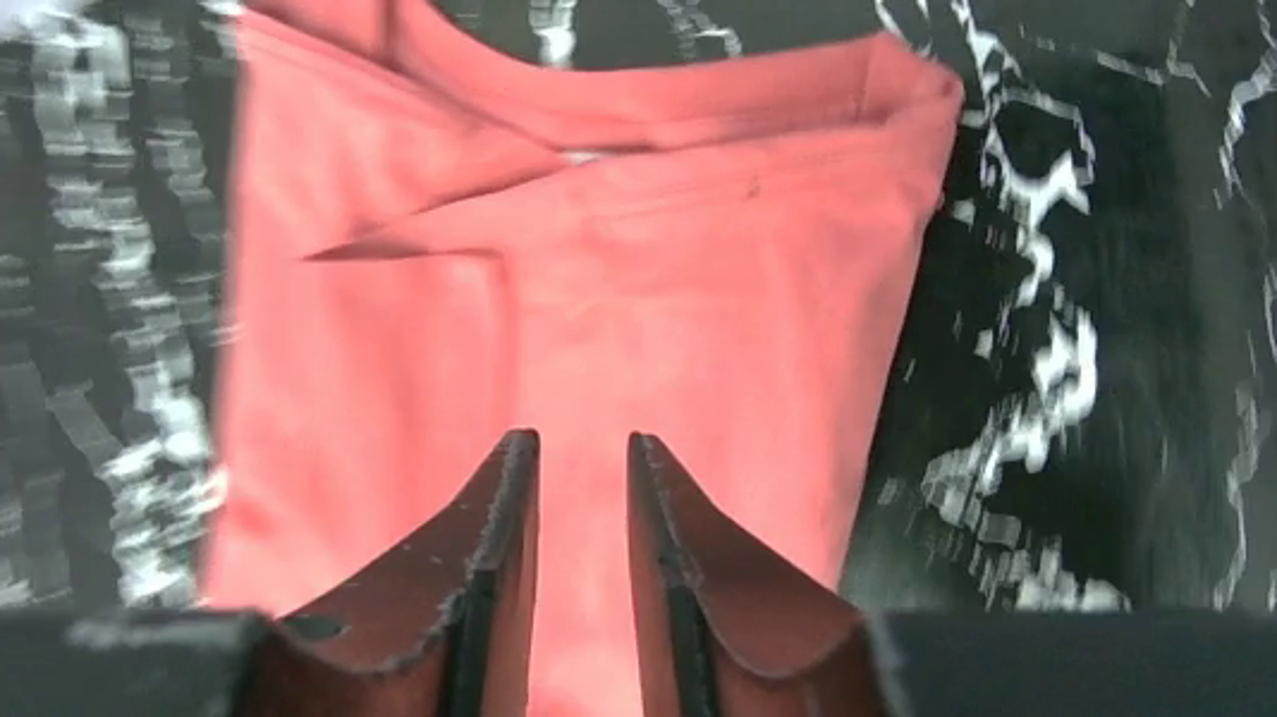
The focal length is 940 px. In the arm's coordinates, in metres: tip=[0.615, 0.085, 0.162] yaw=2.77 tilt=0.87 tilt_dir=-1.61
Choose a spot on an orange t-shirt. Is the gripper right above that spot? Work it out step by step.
Orange t-shirt: at (489, 242)
Going straight down, the gripper lands at: (752, 370)
Offset right in the picture ≈ -0.090 m
Offset up in the picture ≈ 0.039 m
Picture right, in the arm's axes = (cos(yaw), sin(yaw)) = (cos(2.77), sin(2.77)) = (-0.932, 0.363)
Picture up, in the arm's axes = (-sin(yaw), cos(yaw)) = (-0.363, -0.932)
Move = offset right × picture right + offset up × picture up = -0.090 × (-0.932, 0.363) + 0.039 × (-0.363, -0.932) = (0.070, -0.069) m
Goal = tip + move = (0.615, 0.085) + (0.070, -0.069) = (0.685, 0.016) m
Length of the move = √(0.070² + (-0.069)²) = 0.098 m
Lined up (within 0.02 m)? 0.098 ≥ 0.02, so no
